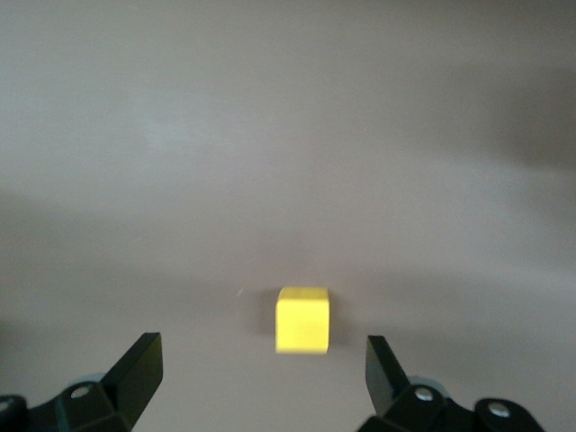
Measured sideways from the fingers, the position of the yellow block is 2.4 cm to the right.
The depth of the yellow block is 32.6 cm.
